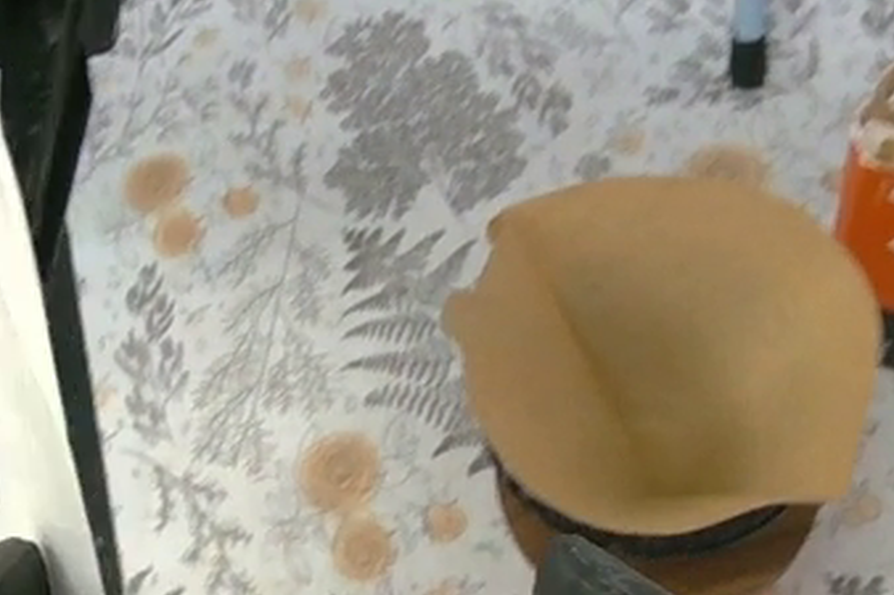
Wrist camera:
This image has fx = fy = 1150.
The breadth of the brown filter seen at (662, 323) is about 10.3 centimetres.
